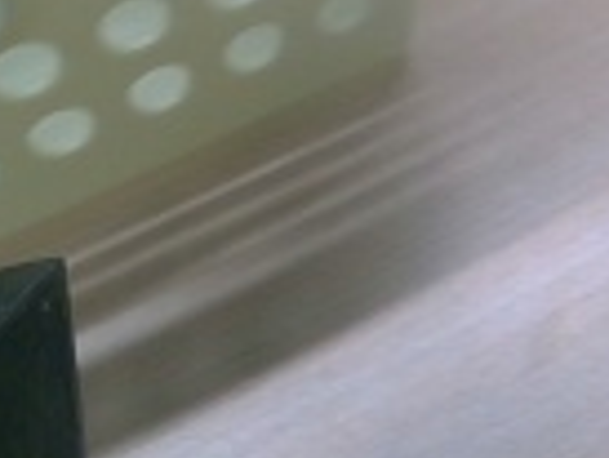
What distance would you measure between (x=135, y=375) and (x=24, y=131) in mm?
40

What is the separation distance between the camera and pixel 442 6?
17.4 cm

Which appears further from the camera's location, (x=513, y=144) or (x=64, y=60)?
(x=513, y=144)

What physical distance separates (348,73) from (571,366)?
2.40 inches

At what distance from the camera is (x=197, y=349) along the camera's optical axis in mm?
150

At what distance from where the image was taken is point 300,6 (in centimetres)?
14.1

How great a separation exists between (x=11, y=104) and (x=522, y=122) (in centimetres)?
8.2

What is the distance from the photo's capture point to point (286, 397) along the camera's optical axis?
145mm

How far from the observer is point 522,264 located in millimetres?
151

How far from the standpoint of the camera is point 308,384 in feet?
0.48

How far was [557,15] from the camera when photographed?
171mm

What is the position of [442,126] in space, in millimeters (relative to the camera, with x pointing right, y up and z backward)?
(24, 17, -163)

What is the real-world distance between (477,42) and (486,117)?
0.02 metres

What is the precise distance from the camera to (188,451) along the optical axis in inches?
5.61

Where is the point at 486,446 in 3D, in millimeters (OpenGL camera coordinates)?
(27, -32, -139)

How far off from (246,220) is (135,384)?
31mm

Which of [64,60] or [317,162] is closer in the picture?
[64,60]

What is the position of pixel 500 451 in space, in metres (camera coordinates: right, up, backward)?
(0.029, -0.032, -0.138)

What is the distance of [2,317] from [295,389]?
6.9 cm

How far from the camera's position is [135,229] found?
0.523 ft
